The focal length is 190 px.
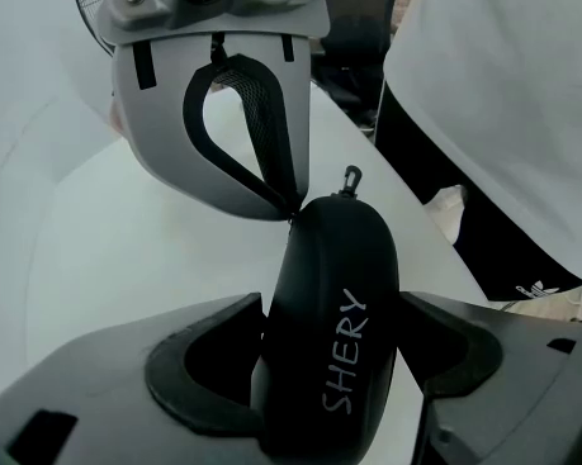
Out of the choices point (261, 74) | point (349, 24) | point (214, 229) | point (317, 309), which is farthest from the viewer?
point (349, 24)

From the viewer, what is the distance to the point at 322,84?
799 millimetres

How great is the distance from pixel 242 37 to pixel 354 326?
0.140 metres

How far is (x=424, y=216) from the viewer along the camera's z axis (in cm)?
13.9

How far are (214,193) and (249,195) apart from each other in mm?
17

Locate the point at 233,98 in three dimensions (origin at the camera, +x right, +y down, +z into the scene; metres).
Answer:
(-0.100, -0.210, 0.263)

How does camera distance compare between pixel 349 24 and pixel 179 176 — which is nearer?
pixel 179 176

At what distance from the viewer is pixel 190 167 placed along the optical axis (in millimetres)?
72

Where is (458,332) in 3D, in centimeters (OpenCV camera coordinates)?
(6.1, 4.2, 5.3)

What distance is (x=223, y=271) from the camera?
0.511 feet

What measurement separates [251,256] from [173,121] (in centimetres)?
11.4

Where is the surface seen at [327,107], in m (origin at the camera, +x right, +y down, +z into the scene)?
(0.044, -0.166, 0.216)

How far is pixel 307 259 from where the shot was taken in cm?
11.0

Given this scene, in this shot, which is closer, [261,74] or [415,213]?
[261,74]

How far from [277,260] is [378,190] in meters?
0.106

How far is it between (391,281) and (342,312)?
3.3cm

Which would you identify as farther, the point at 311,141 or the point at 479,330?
the point at 311,141

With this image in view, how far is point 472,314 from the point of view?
0.190ft

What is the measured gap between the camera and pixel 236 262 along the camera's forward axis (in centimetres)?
15.7

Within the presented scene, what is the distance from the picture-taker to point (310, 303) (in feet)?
0.330

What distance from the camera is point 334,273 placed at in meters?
0.099

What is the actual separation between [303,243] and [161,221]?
0.161 metres

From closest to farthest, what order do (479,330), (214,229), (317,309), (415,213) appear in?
(479,330) < (317,309) < (415,213) < (214,229)
